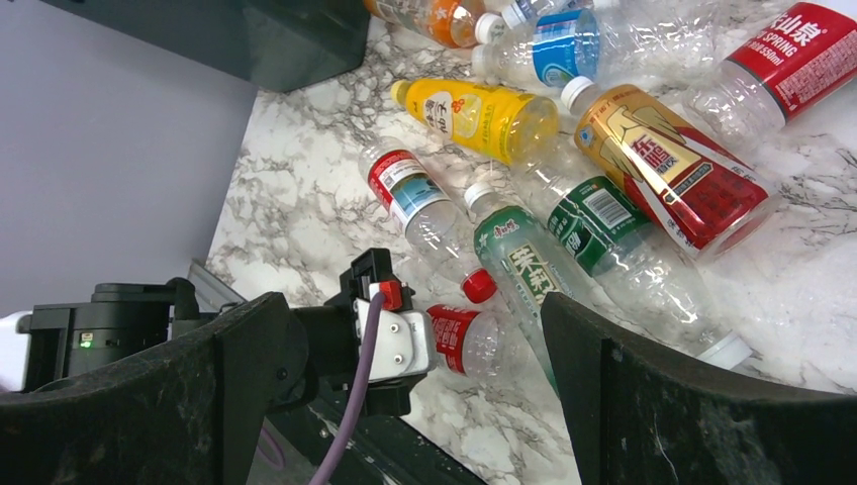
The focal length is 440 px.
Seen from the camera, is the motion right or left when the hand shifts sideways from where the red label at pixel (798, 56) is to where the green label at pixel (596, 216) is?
Left
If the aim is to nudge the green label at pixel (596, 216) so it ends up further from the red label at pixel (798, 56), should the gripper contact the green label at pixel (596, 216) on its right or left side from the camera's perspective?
Right
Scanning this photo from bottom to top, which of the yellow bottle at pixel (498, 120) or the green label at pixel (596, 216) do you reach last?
The yellow bottle
